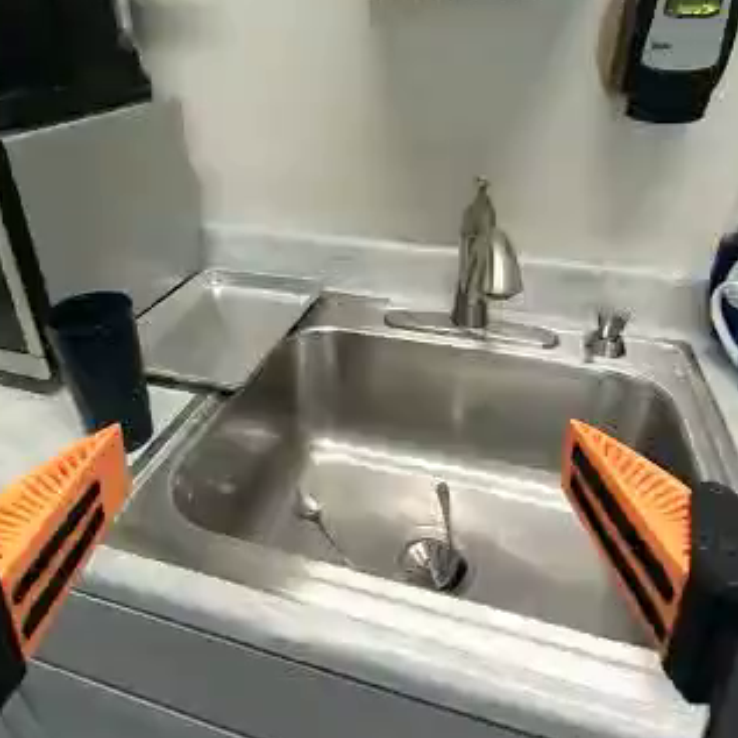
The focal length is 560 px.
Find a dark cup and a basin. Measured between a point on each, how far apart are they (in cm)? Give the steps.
Dark cup: pixel (94, 329), depth ≈ 54.3 cm
Basin: pixel (362, 415), depth ≈ 90.6 cm
Offset in the image plane ≈ 31.3 cm
Depth offset = 90.6 - 54.3 = 36.3 cm
Total distance = √(offset in the image plane² + depth offset²) = √(31.3² + 36.3²) = 47.9 cm
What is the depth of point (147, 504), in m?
0.556
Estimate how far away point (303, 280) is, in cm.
96.8
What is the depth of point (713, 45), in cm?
61.3
